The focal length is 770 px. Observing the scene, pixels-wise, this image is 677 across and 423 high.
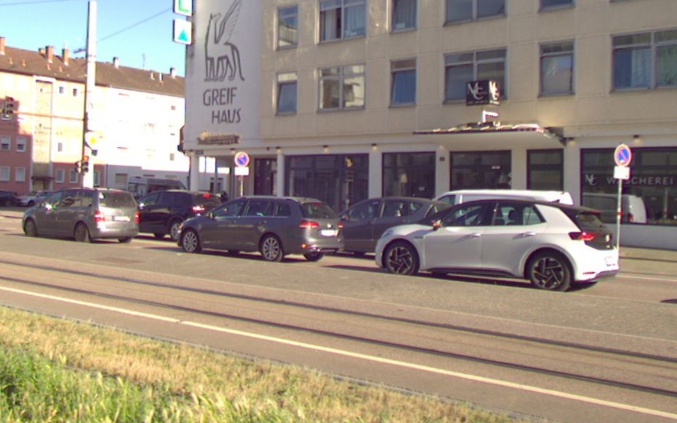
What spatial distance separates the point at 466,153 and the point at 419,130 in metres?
2.13

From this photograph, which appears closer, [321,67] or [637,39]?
[637,39]

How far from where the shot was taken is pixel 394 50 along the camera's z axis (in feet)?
97.5

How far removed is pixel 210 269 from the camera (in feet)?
43.4

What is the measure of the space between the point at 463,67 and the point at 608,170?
20.4 feet

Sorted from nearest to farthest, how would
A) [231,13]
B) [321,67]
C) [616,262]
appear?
1. [616,262]
2. [321,67]
3. [231,13]

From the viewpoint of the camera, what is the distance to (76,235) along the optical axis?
1981cm

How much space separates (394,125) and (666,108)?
9267 millimetres

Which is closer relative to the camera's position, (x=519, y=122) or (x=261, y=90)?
(x=519, y=122)

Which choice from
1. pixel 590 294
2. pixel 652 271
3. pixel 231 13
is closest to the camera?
pixel 590 294

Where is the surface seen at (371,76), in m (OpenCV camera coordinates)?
(1.23, -5.13, 30.31)

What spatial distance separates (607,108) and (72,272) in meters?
18.8

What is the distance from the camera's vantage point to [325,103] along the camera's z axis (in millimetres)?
31757

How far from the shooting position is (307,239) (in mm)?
17061

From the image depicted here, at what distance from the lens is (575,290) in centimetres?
1151

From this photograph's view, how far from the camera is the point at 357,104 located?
30.7 meters

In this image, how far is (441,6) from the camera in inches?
1125

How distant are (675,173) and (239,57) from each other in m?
18.4

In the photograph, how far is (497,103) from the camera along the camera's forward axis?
27.4 meters

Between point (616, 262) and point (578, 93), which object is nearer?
point (616, 262)

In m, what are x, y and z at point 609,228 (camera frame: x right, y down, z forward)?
(4.44, 0.26, 13.73)

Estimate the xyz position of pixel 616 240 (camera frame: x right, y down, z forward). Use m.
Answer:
(4.59, 0.44, 13.86)

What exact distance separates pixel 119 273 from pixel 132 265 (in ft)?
4.29
